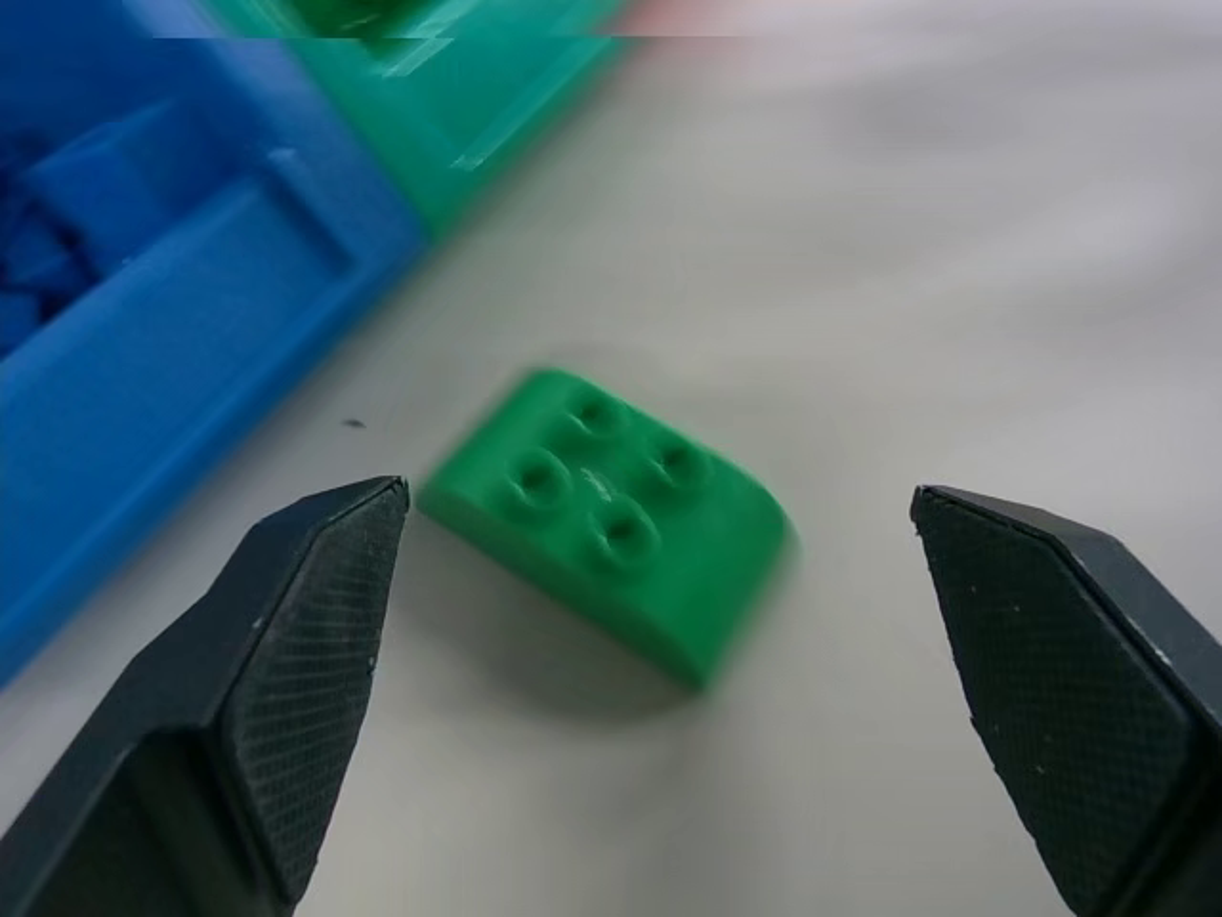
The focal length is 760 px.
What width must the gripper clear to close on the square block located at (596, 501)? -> 4 cm
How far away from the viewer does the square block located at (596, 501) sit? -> 13 cm
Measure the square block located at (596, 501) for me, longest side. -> 6 cm
